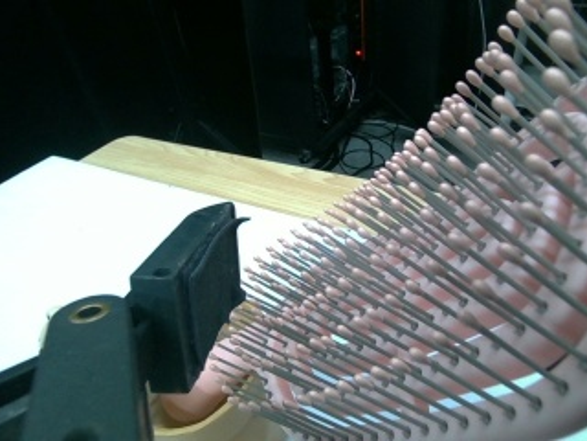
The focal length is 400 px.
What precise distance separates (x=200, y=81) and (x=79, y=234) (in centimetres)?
117.1

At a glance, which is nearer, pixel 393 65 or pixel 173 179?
pixel 173 179

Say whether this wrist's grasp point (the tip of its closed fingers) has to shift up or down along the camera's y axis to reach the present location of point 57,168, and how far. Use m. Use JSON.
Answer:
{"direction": "up", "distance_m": 0.066}

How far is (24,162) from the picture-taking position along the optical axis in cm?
115.4

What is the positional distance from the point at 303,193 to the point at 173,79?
113.9 cm

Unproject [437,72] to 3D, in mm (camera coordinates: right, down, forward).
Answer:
(514, -526, 1375)

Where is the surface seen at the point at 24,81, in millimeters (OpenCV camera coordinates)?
(-702, -365, 1110)

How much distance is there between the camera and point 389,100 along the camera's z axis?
1766 mm

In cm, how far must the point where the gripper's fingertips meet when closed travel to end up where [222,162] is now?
38.5

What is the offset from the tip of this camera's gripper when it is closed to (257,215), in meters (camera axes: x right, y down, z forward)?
(-0.049, -0.011, 0.244)

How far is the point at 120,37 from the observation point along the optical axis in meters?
1.282

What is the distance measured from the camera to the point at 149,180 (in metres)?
0.428

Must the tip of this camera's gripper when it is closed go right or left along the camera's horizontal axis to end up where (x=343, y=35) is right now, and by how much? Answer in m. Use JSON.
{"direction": "right", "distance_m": 0.208}

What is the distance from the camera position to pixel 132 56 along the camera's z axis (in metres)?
1.331

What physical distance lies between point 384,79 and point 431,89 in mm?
396

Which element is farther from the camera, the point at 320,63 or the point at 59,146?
the point at 320,63

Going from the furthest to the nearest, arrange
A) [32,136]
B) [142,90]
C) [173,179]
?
[142,90] > [32,136] > [173,179]

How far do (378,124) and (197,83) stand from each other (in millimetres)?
879

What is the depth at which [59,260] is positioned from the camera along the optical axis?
13.60 inches

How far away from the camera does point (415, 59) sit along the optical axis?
147.5 centimetres

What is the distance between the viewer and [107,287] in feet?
1.018

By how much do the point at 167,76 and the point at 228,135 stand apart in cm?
28.2

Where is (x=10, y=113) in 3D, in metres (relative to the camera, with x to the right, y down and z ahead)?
(-0.731, -0.279, 1.100)

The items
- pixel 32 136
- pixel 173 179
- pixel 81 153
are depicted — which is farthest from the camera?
pixel 81 153

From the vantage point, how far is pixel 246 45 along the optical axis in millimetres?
1253

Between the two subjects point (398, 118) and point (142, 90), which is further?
point (398, 118)

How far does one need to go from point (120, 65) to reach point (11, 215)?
1054 mm
